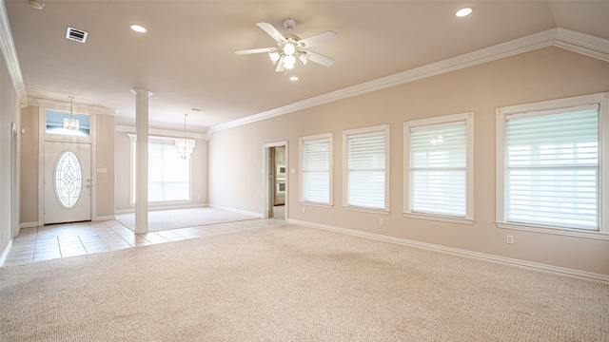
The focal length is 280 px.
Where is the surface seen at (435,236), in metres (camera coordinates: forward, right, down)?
(4.46, 2.06, 1.03)

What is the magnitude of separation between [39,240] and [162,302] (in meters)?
4.23

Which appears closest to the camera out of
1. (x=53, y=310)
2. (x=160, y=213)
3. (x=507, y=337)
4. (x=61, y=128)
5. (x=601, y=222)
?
(x=507, y=337)

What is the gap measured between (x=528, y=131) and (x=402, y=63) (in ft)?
6.35

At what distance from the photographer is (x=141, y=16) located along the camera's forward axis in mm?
3082

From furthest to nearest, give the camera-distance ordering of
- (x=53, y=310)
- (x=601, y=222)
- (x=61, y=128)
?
(x=61, y=128) > (x=601, y=222) > (x=53, y=310)

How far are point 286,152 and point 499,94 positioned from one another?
4524 millimetres

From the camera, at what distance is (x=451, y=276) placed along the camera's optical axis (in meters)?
3.39

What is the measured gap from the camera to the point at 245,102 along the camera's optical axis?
262 inches

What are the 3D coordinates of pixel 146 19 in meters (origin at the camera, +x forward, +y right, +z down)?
(3.14, -1.76, -1.68)

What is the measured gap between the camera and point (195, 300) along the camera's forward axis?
2.76 m

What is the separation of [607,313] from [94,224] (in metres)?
8.87

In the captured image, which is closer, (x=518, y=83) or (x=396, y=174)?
(x=518, y=83)

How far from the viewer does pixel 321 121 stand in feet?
20.7

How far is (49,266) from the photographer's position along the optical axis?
12.3 ft

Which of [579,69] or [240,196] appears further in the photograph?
[240,196]

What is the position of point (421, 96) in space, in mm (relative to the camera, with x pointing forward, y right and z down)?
(4648, 1915, -1227)

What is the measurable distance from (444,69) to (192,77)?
4.19 m

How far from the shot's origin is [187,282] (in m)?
3.22

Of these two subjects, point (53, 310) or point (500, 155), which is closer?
point (53, 310)

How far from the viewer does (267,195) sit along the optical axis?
7.83 metres

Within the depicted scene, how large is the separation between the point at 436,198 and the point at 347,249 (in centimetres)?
163

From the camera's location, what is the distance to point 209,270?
11.9 feet
